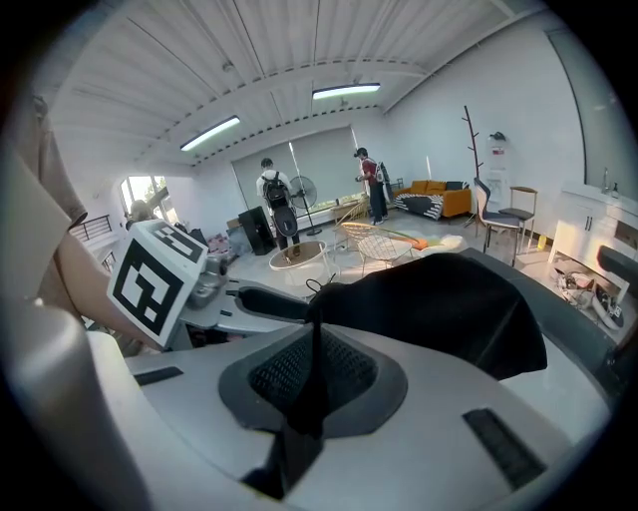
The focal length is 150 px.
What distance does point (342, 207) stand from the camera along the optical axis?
3.800m

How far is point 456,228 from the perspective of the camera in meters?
1.847

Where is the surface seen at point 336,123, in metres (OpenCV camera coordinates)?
(0.478, -3.430, 3.262)

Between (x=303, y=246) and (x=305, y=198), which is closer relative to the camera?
(x=303, y=246)

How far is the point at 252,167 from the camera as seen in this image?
11.901ft

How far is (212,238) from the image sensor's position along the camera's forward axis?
3.843 metres

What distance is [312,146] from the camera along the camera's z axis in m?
3.521

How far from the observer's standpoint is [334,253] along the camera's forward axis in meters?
2.290

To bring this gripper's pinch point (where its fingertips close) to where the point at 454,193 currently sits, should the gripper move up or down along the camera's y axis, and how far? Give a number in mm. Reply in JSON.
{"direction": "up", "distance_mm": 1044}

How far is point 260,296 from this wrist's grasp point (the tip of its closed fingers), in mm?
99

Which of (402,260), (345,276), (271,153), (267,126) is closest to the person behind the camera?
(402,260)

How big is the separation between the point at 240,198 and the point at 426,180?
4.746 m

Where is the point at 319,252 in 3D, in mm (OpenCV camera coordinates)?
(12, -7, 1643)

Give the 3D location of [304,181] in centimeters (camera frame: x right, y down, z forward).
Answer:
(-34.2, -176.0, 350.1)

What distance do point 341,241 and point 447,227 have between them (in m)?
1.796

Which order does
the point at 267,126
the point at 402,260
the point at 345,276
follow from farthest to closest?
the point at 267,126 → the point at 345,276 → the point at 402,260

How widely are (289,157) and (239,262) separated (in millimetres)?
3017

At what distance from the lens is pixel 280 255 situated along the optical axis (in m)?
1.652

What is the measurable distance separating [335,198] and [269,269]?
8.996 feet

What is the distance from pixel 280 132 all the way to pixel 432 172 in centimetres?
381.1

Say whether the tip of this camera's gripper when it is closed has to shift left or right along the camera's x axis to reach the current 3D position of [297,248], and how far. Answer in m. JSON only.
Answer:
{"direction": "left", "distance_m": 0.242}

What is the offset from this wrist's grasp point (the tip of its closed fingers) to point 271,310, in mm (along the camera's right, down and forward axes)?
(-54, 24, 80)

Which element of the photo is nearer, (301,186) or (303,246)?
(303,246)

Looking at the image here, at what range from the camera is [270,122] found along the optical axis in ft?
9.318

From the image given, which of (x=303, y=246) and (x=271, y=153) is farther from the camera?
(x=271, y=153)

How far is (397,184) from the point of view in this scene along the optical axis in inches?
148.73

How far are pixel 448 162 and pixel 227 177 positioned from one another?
5.277m
